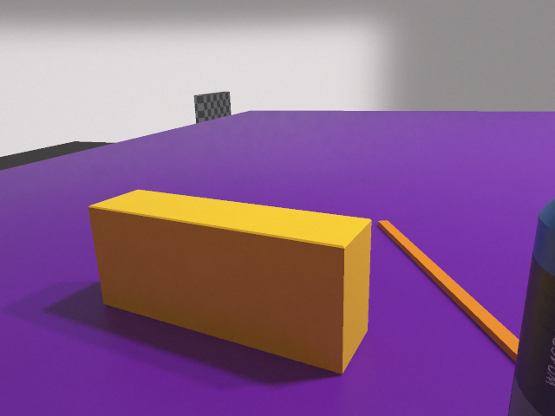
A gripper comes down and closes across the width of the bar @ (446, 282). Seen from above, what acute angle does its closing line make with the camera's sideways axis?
6°

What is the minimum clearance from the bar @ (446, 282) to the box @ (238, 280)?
6.1 centimetres

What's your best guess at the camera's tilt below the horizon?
17°

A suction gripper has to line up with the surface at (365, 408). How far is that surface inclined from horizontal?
0°

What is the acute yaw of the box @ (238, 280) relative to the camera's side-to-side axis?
28°

